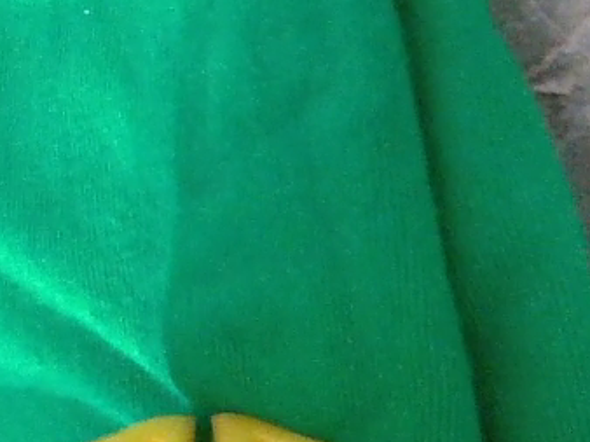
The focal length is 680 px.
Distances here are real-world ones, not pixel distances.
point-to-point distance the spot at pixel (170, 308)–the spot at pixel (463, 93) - 2.0 in.
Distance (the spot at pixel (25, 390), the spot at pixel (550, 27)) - 4.0 in.
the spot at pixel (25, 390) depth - 4.7 in.
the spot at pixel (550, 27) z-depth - 3.1 in.
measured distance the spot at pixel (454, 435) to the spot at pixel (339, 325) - 0.7 in.
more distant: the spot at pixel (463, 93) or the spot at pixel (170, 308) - The spot at pixel (170, 308).
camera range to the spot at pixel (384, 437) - 3.4 in.
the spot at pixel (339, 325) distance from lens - 3.5 in.
